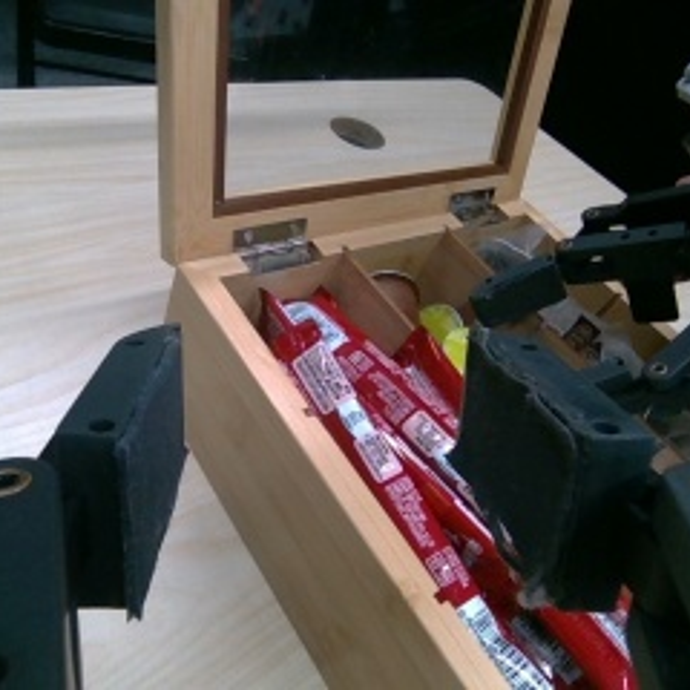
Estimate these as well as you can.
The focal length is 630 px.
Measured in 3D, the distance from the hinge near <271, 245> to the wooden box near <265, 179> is 2.8 cm.
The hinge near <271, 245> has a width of 2.0 cm.
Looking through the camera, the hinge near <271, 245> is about 26.9 cm away.
